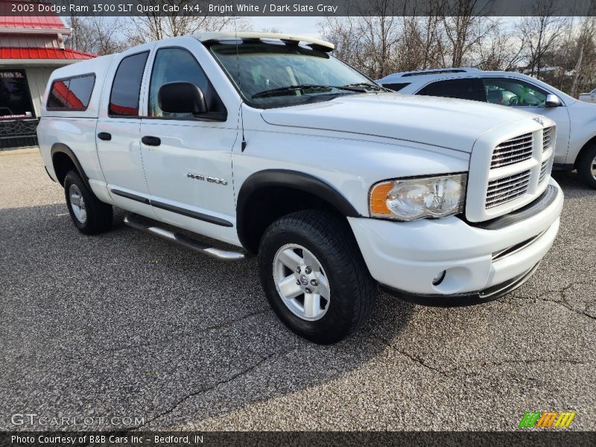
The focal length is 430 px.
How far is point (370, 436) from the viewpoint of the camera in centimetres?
203

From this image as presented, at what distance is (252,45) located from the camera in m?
3.34

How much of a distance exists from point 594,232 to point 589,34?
1500 inches

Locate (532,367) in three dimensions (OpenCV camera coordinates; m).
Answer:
(1.35, 0.83, 2.45)

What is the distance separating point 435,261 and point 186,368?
1580 millimetres

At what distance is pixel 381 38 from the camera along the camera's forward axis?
18609 millimetres

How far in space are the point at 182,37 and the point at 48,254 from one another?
2.88 metres

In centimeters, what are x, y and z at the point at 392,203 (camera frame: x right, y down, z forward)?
(48, -10, 216)

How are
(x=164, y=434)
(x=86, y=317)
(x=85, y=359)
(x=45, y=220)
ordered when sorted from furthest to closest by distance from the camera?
(x=45, y=220)
(x=86, y=317)
(x=85, y=359)
(x=164, y=434)

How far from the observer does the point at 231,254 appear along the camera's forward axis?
3.12 meters

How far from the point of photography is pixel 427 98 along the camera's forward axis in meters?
3.12

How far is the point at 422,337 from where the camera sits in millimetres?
2771

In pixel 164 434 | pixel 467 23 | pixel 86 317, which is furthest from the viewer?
pixel 467 23

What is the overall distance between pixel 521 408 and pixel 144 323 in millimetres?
2451

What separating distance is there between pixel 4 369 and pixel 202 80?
230 centimetres

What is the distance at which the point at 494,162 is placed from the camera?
222 cm

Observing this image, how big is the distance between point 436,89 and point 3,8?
17403mm

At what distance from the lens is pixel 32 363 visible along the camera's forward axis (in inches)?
105

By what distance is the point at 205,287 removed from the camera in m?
3.65

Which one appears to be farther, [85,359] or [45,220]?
[45,220]

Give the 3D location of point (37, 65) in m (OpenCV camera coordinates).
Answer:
(-9.88, -5.98, 16.14)

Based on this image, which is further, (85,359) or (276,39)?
(276,39)

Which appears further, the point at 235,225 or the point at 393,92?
the point at 393,92
